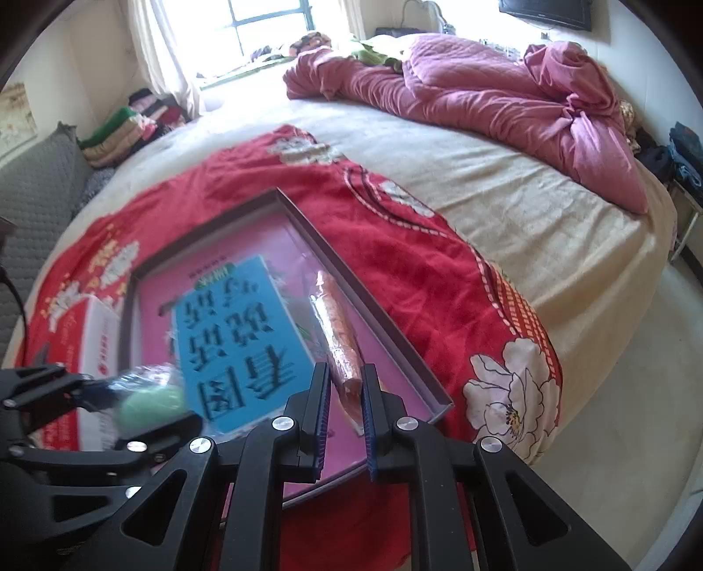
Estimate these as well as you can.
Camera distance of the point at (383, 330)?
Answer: Roughly 18.6 cm.
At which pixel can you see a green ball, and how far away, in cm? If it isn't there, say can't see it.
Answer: (152, 402), 11.5 cm
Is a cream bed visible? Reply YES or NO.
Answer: YES.
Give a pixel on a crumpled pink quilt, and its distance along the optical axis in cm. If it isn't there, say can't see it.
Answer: (505, 101), 35.9 cm
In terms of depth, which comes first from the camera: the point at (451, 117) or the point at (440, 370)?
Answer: The point at (440, 370).
